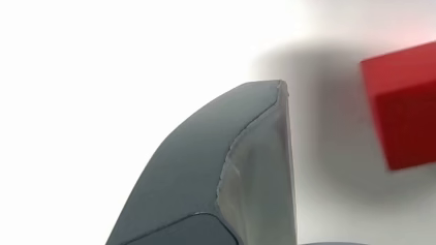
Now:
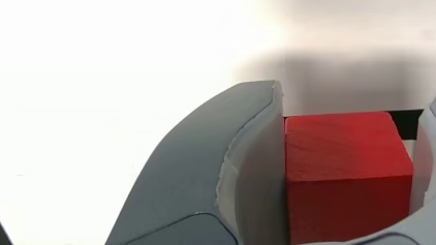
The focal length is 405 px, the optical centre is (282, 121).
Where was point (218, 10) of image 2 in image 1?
[63, 218]
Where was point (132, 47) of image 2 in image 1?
[7, 238]
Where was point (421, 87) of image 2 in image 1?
out of view
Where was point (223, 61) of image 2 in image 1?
out of view
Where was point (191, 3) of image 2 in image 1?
[43, 214]
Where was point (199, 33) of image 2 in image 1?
[53, 230]
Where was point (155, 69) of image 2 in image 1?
out of view
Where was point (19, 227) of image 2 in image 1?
out of view
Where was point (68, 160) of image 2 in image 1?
out of view
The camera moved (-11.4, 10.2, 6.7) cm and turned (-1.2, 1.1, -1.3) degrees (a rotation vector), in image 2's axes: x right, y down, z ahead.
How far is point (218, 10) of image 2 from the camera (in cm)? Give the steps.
In image 1: (63, 218)
Lens distortion: small
Without the rotation = (63, 218) rotated by (1.2, -1.1, 1.3) degrees = (52, 205)
Disparity in y = 205 - 10 = 195 px
Pixels from centre = 205 - 121 = 84 px
Depth = (focal length × move down - pixels from centre × move ahead) / disparity = (405 × 10.2 - 84 × 6.7) / 195 = (4131 - 562.8) / 195 = 3568.2 / 195 = 18.3 cm
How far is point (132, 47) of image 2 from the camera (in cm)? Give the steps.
In image 1: (7, 238)
Lens distortion: small
Without the rotation = (7, 238) rotated by (1.2, -1.1, 1.3) degrees = (-5, 224)
Disparity in y = 224 - 47 = 177 px
Pixels from centre = 224 - 121 = 103 px
Depth = (focal length × move down - pixels from centre × move ahead) / disparity = (405 × 10.2 - 103 × 6.7) / 177 = (4131 - 690.1) / 177 = 3440.9 / 177 = 19.4 cm
